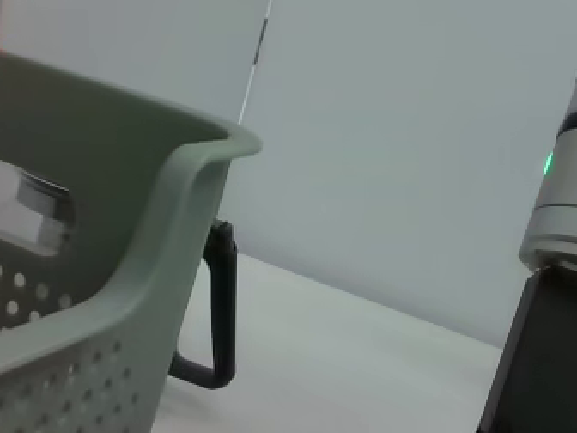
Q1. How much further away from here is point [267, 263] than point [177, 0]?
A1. around 18.2 centimeters

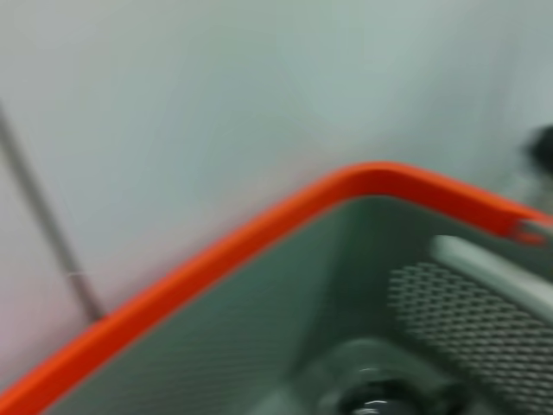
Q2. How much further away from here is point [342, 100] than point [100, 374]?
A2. around 6.1 centimeters

